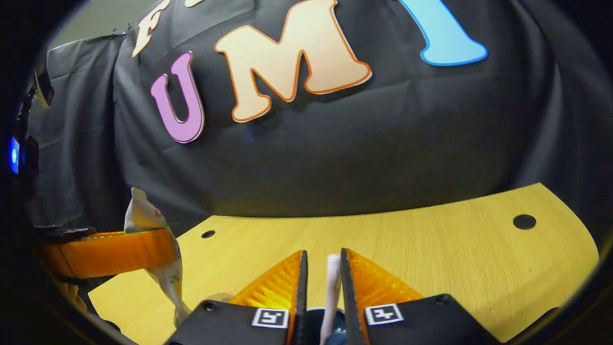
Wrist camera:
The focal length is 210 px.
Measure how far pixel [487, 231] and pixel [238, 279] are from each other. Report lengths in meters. Straight line: 0.487 m.
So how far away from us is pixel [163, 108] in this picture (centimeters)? 55.9 cm from the camera.
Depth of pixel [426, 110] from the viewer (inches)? I'd say 13.9 in.
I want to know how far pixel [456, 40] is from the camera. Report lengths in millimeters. Somewhere near 257 mm.
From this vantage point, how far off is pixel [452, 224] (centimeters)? Around 31.4 cm.
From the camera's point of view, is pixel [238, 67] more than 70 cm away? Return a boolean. false
